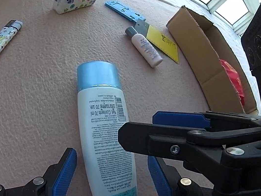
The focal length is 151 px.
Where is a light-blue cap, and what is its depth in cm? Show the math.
Location: (99, 74)
Endpoints: (77, 77), (118, 74)
Size in pixels = √((118 − 77)² + (77 − 74)²) = 41 px
True size ≈ 3.9 cm
Distance = focal length × true size / size in pixels = 151 × 3.9 / 41 = 14.4 cm
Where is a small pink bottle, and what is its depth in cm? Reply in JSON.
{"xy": [145, 48], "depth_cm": 19.4}
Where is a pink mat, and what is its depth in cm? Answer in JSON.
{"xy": [1, 115], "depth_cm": 11.3}
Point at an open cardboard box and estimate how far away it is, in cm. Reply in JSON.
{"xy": [209, 62], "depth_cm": 20.8}
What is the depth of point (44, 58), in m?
0.15
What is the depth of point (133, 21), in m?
0.23
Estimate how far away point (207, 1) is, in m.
0.64
